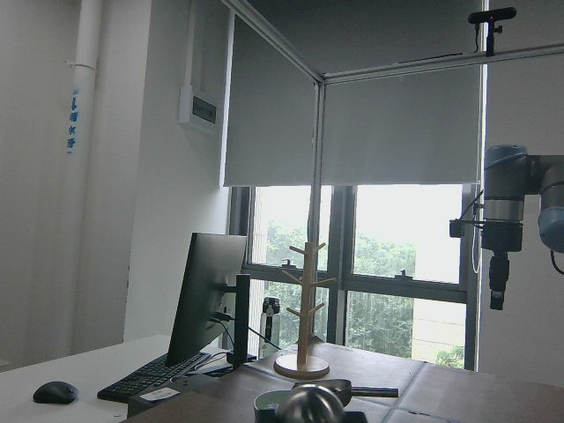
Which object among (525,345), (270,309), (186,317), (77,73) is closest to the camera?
(186,317)

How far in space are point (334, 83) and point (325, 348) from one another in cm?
88.1

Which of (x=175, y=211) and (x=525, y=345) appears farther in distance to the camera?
(x=175, y=211)

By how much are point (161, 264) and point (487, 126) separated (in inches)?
79.53

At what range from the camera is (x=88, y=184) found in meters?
2.378

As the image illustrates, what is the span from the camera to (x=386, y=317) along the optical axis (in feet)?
8.780

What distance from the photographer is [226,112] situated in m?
2.943

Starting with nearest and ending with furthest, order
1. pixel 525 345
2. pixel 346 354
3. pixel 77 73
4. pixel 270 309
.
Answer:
1. pixel 346 354
2. pixel 270 309
3. pixel 525 345
4. pixel 77 73

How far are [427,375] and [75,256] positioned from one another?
202.2 cm

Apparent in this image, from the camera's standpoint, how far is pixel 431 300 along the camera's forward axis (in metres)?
2.552

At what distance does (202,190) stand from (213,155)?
0.273m

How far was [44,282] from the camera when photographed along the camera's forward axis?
2379mm

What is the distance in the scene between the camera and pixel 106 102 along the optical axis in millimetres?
2348

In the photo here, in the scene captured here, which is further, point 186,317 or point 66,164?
point 66,164

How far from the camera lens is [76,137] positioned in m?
2.304

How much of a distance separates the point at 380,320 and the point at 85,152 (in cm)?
208.4

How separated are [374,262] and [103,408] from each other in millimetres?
2046

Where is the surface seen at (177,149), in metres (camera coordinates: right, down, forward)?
(-0.648, -0.399, 2.533)

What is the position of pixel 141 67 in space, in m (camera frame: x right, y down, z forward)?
(-0.777, -0.808, 2.259)

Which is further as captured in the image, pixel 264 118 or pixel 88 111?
pixel 264 118

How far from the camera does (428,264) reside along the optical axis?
2.592 metres

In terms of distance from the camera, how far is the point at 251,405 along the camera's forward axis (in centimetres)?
84.3

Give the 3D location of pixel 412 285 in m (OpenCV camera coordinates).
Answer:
(0.826, 0.457, 2.599)
